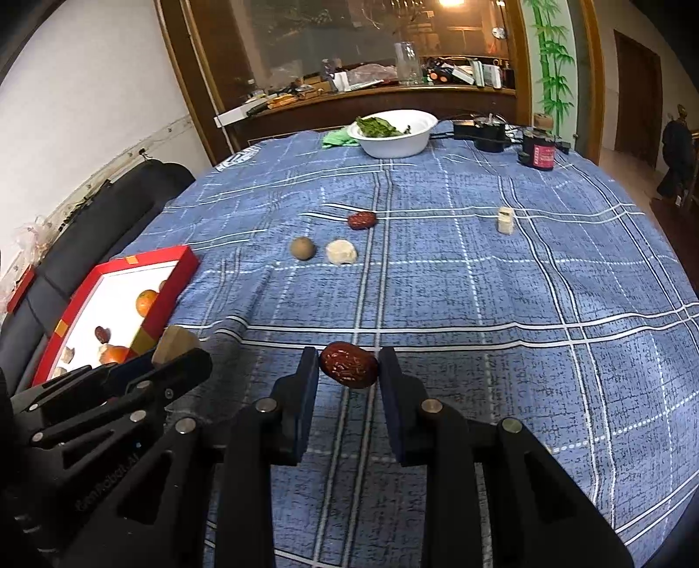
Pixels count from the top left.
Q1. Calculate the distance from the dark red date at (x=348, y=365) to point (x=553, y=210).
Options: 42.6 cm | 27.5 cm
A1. 27.5 cm

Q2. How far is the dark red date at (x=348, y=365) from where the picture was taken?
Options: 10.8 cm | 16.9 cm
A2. 10.8 cm

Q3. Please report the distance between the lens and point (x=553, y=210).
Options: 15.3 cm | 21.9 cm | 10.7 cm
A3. 21.9 cm

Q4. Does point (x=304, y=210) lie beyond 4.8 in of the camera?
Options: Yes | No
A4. Yes

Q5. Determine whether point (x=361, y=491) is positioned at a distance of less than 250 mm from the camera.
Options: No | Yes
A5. Yes

